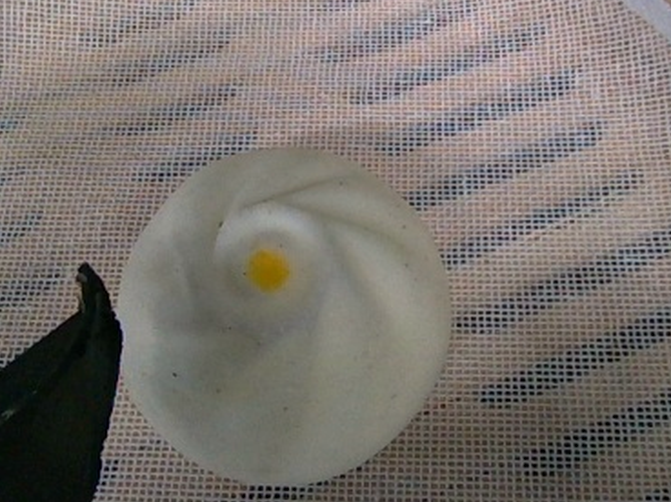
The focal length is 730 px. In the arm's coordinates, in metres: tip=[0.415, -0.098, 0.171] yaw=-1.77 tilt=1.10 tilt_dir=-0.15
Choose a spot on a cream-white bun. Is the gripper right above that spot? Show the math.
Cream-white bun: at (284, 306)
Going straight down, the gripper lands at: (409, 356)
Error right in the image ≈ -0.018 m
Error up in the image ≈ 0.004 m
Image right, in the arm's axes = (cos(yaw), sin(yaw)) = (cos(-1.77), sin(-1.77)) = (-0.198, -0.980)
Image up, in the arm's axes = (-sin(yaw), cos(yaw)) = (0.980, -0.198)
Move = error right × image right + error up × image up = -0.018 × (-0.198, -0.980) + 0.004 × (0.980, -0.198) = (0.007, 0.017) m
Target = tip + move = (0.415, -0.098) + (0.007, 0.017) = (0.422, -0.081) m
Distance to move = √(0.007² + 0.017²) = 0.018 m
Lined up (within 0.02 m)? 0.018 < 0.02, so yes
